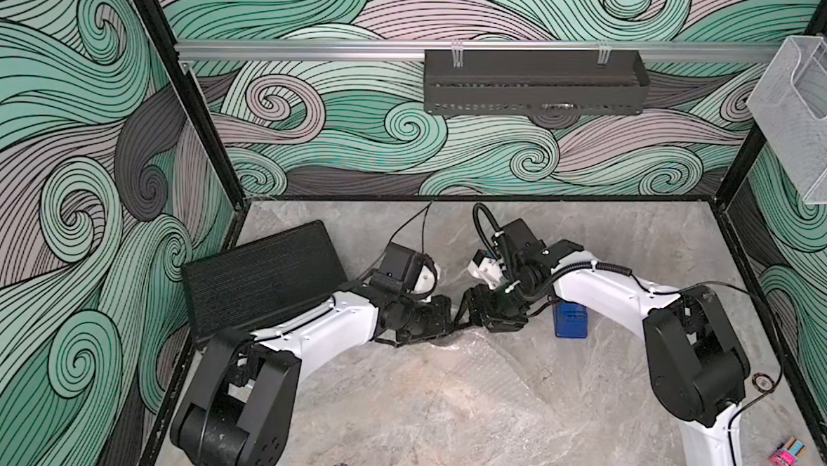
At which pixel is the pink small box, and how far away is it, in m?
(784, 457), 0.821 m
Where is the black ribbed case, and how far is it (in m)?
(227, 294), 0.996 m
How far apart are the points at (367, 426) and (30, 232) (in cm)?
56.8
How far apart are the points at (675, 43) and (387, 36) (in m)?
0.551
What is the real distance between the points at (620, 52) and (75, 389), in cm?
105.6
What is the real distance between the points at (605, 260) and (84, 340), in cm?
96.0
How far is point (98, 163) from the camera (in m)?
0.801
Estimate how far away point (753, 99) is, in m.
0.993
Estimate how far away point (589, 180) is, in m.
1.246
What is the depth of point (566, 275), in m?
0.684
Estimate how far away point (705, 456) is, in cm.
58.9
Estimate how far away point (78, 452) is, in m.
0.759
